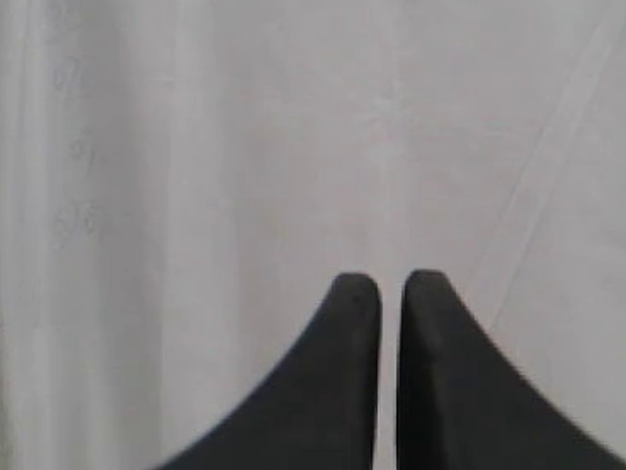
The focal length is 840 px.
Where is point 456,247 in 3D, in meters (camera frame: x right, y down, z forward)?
(0.130, 0.012, 0.759)

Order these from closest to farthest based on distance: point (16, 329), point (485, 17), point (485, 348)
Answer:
point (485, 348) → point (485, 17) → point (16, 329)

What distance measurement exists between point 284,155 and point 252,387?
9.01 inches

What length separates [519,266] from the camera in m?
0.75

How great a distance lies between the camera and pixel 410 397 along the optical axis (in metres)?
0.10

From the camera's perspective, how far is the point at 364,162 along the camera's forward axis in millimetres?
758

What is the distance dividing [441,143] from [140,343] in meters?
0.36

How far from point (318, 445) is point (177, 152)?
0.74 metres

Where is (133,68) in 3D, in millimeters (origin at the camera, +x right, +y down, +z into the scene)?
(-171, -158, 798)

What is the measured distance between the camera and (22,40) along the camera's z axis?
839 mm

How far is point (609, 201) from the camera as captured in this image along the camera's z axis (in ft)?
2.35

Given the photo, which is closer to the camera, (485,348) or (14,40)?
(485,348)

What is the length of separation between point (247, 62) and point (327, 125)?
0.310 ft

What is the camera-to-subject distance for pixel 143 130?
80.5 centimetres

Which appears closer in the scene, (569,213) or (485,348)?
(485,348)

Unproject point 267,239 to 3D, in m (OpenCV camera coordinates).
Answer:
(-0.042, 0.004, 0.795)

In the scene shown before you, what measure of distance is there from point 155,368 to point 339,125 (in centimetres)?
30.7

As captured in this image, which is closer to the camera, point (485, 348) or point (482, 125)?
point (485, 348)

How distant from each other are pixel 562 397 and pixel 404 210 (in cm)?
21.6

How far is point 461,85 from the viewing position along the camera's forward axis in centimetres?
72.5

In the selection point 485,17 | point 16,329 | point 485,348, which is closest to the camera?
point 485,348

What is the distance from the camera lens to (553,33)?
0.70 meters

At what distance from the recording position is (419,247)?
766mm
